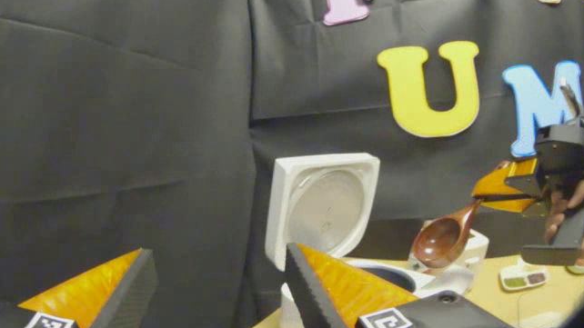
**Work out how far the surface at x=348, y=273 is from the camera's viewpoint. Reply in plain English.**
The z-distance from the camera to the surface at x=348, y=273 is 5.0in.

**Work out how far the surface at x=334, y=24 is from the camera's viewpoint. Reply in plain English.**
The z-distance from the camera to the surface at x=334, y=24 is 39.7in.

**Work out how far the surface at x=215, y=291 is from the camera's viewpoint. Reply in plain English.**
The z-distance from the camera to the surface at x=215, y=291 is 37.0in.

